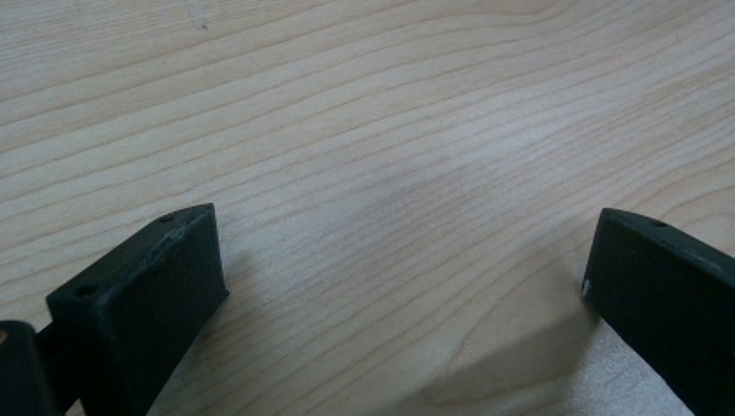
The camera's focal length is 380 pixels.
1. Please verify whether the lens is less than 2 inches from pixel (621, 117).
nope
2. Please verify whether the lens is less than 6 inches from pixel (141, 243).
yep
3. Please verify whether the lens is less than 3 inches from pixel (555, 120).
nope
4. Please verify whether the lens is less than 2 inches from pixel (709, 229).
nope
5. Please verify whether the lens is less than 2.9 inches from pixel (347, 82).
nope
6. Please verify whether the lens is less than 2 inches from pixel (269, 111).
nope
